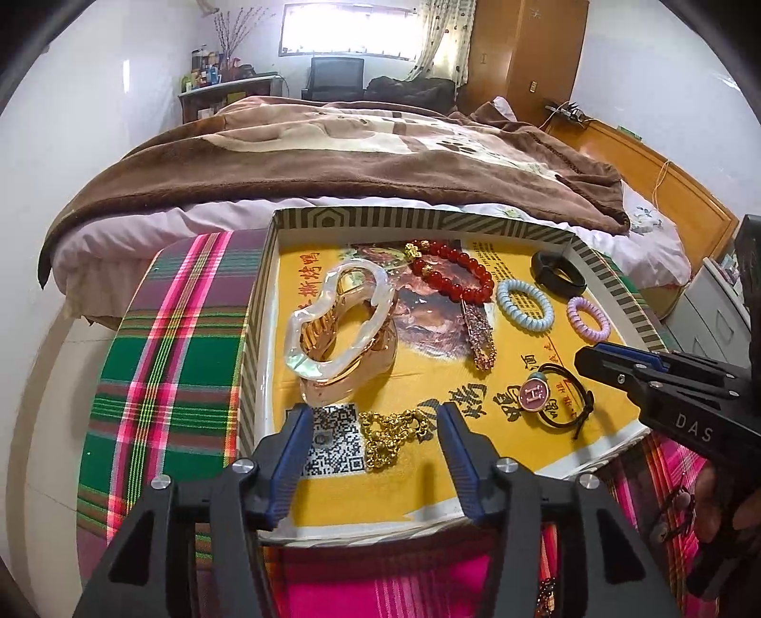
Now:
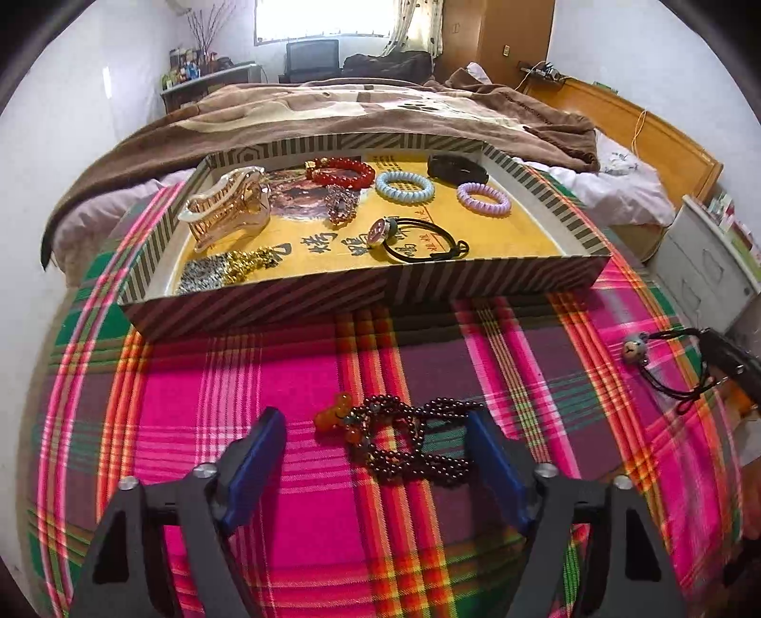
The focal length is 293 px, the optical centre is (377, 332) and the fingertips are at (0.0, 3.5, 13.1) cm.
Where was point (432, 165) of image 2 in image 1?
[541, 272]
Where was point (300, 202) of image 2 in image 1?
[424, 321]
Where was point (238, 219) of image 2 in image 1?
[371, 364]
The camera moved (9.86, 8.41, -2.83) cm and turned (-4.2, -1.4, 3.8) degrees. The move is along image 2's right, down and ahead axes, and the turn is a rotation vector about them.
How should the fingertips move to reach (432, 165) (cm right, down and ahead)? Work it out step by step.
In image 1: (541, 272)
Lens distortion: too large to triangulate
Depth by eye ≈ 25.3 cm
Right of the camera ≈ 5.4 cm
Down from the camera ≈ -16.6 cm
Offset = (right, down, depth) - fingertips = (5.4, -16.6, 25.3) - (0.0, 3.5, 13.1) = (5.4, -20.1, 12.2) cm
Would the fingertips close on that exact spot? no
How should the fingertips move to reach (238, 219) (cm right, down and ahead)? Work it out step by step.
In image 1: (371, 364)
Lens distortion: too large to triangulate
Depth by eye ≈ 17.8 cm
Right of the camera ≈ -9.8 cm
Down from the camera ≈ -7.9 cm
Offset = (right, down, depth) - fingertips = (-9.8, -7.9, 17.8) - (0.0, 3.5, 13.1) = (-9.8, -11.4, 4.7) cm
Would the fingertips close on that exact spot? no
